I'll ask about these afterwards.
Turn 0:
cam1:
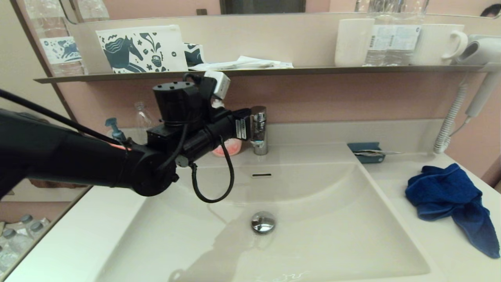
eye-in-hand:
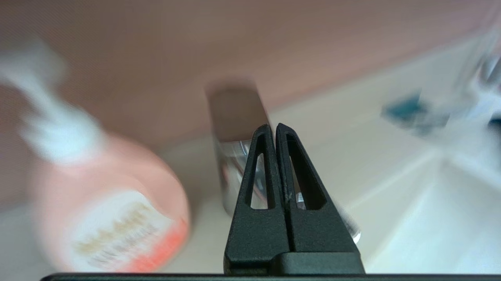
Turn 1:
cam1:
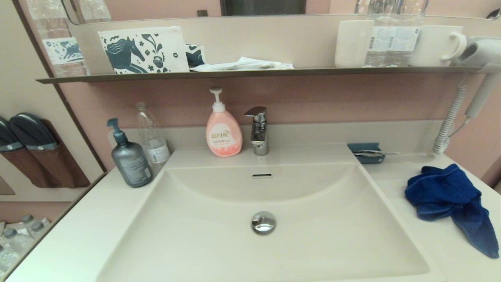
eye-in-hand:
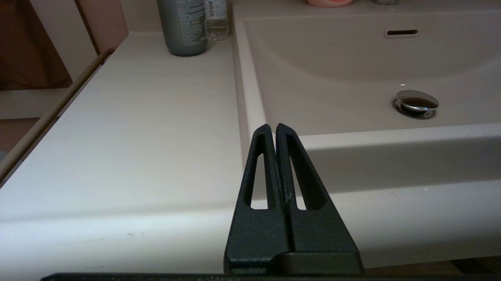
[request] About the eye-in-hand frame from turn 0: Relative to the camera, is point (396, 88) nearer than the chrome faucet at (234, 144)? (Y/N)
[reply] N
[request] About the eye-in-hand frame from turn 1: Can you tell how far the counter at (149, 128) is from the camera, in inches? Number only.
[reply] 11.4
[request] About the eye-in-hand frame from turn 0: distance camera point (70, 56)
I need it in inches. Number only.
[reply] 7.6
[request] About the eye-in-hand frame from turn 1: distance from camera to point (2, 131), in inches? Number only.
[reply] 25.6
